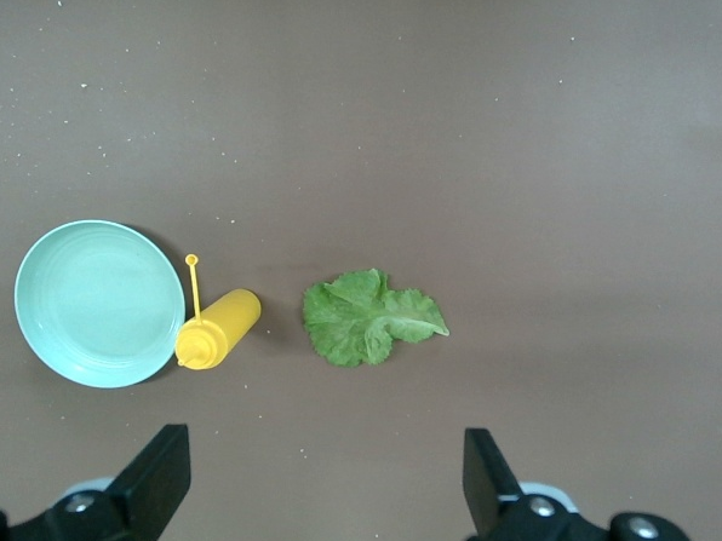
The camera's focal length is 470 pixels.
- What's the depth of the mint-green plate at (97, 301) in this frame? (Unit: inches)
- ~21.9 inches.
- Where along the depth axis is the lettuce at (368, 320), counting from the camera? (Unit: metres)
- ~0.548 metres.
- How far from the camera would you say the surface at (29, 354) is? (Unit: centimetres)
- ~57.4 centimetres.
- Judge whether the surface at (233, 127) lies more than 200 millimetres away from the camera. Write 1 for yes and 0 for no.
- 1
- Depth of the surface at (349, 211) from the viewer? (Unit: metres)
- ~0.538 metres.
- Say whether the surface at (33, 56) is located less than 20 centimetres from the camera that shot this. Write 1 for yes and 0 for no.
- 0
